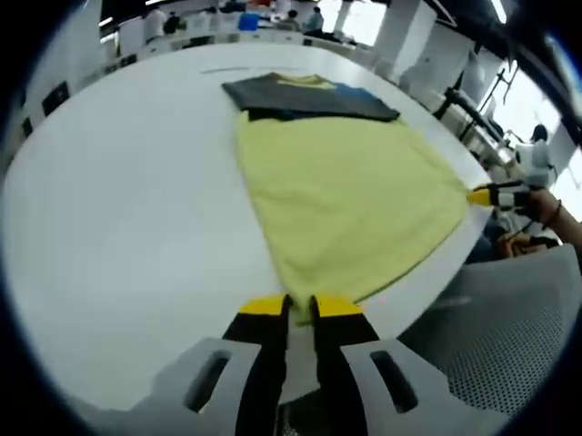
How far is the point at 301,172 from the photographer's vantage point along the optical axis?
19.1 centimetres

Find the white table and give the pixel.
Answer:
[117, 227]

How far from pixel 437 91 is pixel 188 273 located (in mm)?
4840

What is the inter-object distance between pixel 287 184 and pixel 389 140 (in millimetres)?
213

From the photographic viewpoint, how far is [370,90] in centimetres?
44.6

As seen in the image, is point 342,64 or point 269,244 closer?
point 269,244

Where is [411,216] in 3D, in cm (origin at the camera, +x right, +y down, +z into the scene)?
(12.5, 0.2, 18.8)

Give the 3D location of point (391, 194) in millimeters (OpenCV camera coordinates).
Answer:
(106, -23, 200)

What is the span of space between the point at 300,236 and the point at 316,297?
0.05 metres

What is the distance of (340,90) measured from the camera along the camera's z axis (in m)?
0.36

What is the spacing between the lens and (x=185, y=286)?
0.11m

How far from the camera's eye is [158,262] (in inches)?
4.55

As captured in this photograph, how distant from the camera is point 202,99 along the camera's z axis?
0.842 ft

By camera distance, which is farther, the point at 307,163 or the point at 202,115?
the point at 202,115

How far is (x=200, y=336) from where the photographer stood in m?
0.10

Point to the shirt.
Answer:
(351, 195)

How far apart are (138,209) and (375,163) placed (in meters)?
0.27

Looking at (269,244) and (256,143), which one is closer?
(269,244)

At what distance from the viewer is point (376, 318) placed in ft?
0.40
